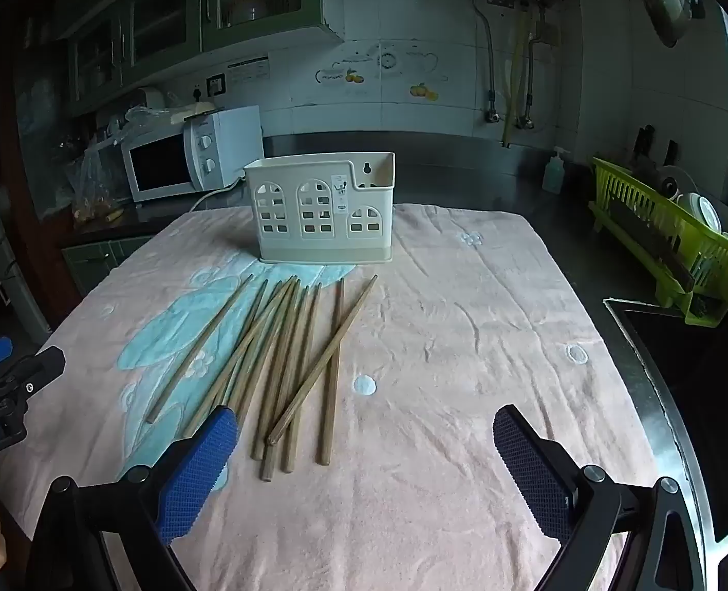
1. closest to cam between the spot at (507, 316) and the spot at (521, 353)? Reply in plain English.
Closer: the spot at (521, 353)
2. What's the range from the camera to the spot at (236, 137)? Reply in plain English.
It's roughly 85.7 centimetres from the lens.
3. From the camera's point of view, is the spot at (471, 105) or the spot at (590, 392) farther away? Reply in plain English.
I'd go with the spot at (471, 105).
4. How far off is the spot at (248, 80) from whoever took this picture? Reply in plain English.
95.2 centimetres or so.
5. How much distance separates the camera from the spot at (192, 325)? Reply in plain English.
Close to 33.8 centimetres.
6. Find the real distance, not the image one, between the spot at (471, 105) and the spot at (590, 392). Reply in plain English.
Approximately 105.2 centimetres.
